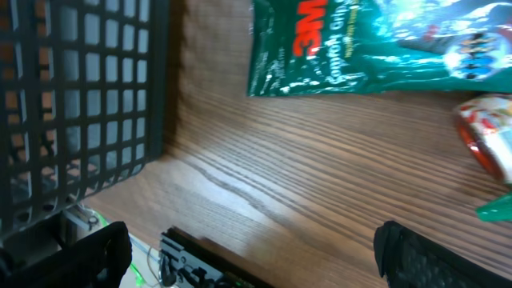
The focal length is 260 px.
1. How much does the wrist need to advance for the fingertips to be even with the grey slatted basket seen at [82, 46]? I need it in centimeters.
Around 19.1 centimeters forward.
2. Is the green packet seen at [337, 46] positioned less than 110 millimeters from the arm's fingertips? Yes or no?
no
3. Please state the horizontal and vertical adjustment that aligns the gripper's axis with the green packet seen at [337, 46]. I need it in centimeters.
In gripper coordinates, pointing the fingers straight at the green packet seen at [337, 46] calls for a shift of 7.5 centimeters right and 4.8 centimeters up.
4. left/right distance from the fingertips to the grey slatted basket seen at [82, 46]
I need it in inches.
Roughly 6.5 inches left for the grey slatted basket seen at [82, 46].
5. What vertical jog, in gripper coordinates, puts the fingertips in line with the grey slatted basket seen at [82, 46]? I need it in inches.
The TCP, moving up or down in the gripper's frame to center on the grey slatted basket seen at [82, 46], needs to go 1.9 inches up.
